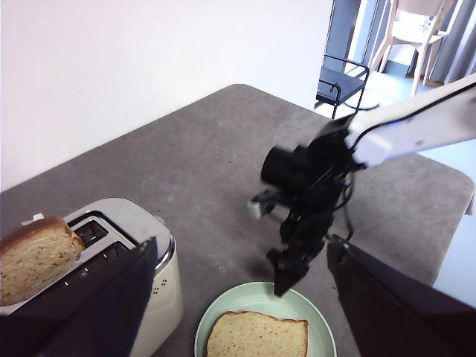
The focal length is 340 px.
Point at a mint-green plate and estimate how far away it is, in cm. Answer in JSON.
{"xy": [250, 297], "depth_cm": 55.9}
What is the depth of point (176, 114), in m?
1.023
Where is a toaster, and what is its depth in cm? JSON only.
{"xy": [111, 226], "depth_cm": 44.1}
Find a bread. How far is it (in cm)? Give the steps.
Position in the image: (247, 334)
Endpoints: (210, 333), (307, 333)
Apparent size = 307 - 210 = 97 px
Real size ≈ 14.4 cm
Depth = focal length · real size / apparent size = 340 · 14.4 / 97 = 50.5 cm
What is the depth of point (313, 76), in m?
1.670
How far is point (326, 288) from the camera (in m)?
0.583
